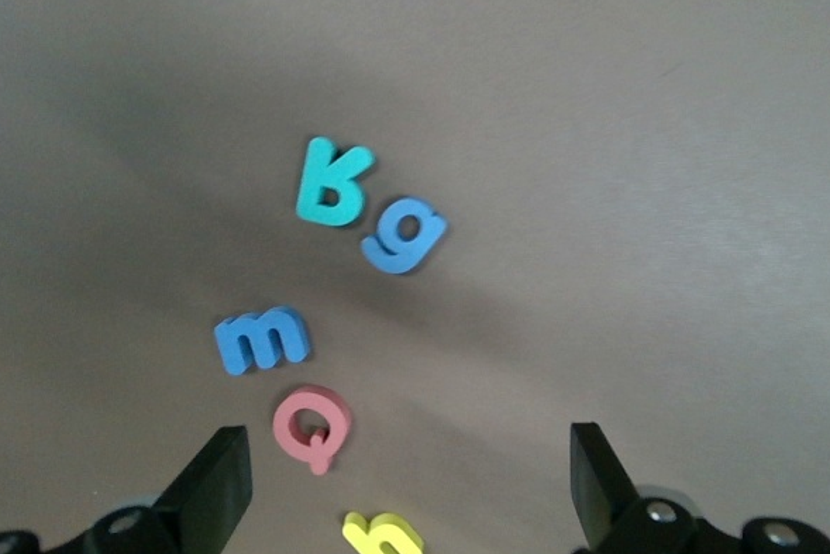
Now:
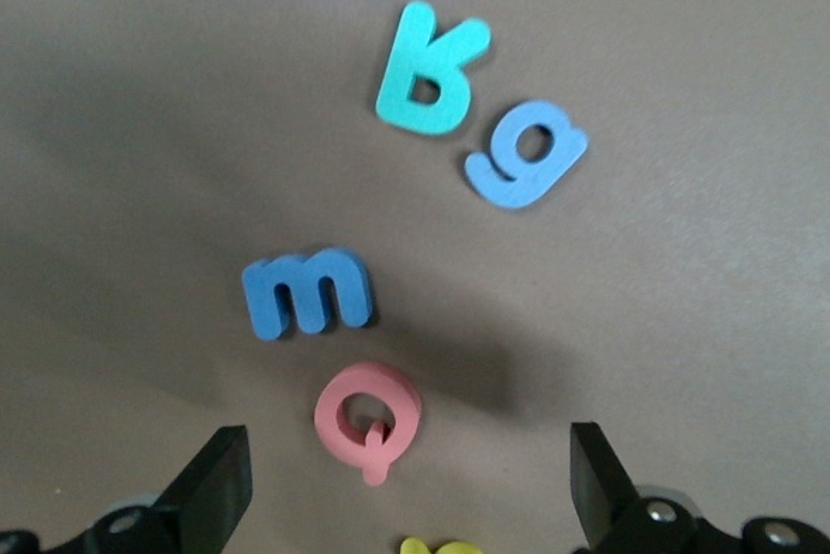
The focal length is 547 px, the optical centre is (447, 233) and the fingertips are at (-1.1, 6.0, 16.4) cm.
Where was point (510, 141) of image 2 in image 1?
[391, 228]
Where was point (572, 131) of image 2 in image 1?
[433, 218]
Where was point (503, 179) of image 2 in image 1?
[389, 254]
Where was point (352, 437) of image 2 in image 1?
[301, 441]
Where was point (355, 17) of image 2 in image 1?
[278, 147]
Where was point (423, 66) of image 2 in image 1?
[326, 180]
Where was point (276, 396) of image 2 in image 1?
[245, 415]
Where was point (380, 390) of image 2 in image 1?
[318, 406]
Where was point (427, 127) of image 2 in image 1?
[333, 221]
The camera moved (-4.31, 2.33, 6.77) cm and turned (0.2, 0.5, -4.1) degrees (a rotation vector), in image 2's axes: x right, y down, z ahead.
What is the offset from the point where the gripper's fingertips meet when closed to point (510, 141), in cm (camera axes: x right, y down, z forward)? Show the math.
Same point in image 1: (391, 228)
Lens distortion: small
Corrected for the turn = (391, 228) rotated by (-0.2, -0.5, 4.1) degrees = (387, 226)
Disparity in x = 387 - 510 = -123 px
Pixels from centre = 387 - 447 = -60 px
Depth = (focal length * move right - pixels from centre * move ahead) / disparity = (547 * (-4.31) - (-60) * 6.77) / (-123) = (-2357.57 - (-406.2)) / (-123) = -1951.37 / (-123) = 15.9 cm
Right of the camera = (x - centre x) * depth / focal length = (510 - 447) * 15.9 / 547 = 1.8 cm
Down from the camera = (y - centre y) * depth / focal length = (141 - 233) * 15.9 / 547 = -2.7 cm
From the fingertips = (right, down, depth) - fingertips = (1.8, -2.7, 15.9) - (-1.1, 6.0, 16.4) = (2.9, -8.7, -0.5) cm
Would closing now pinch that exact spot? no
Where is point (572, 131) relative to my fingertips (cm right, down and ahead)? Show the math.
Same point in image 1: (433, 218)
Lens distortion: small
Corrected for the turn = (433, 218) rotated by (-0.2, -0.5, 4.1) degrees = (429, 219)
Disparity in x = 429 - 572 = -143 px
Pixels from centre = 429 - 447 = -18 px
Depth = (focal length * move right - pixels from centre * move ahead) / disparity = (547 * (-4.31) - (-18) * 6.77) / (-143) = (-2357.57 - (-121.86)) / (-143) = -2235.71 / (-143) = 15.6 cm
Right of the camera = (x - centre x) * depth / focal length = (572 - 447) * 15.6 / 547 = 3.6 cm
Down from the camera = (y - centre y) * depth / focal length = (131 - 233) * 15.6 / 547 = -2.9 cm
From the fingertips = (right, down, depth) - fingertips = (3.6, -2.9, 15.6) - (-1.1, 6.0, 16.4) = (4.7, -8.9, -0.8) cm
Would closing now pinch that exact spot? no
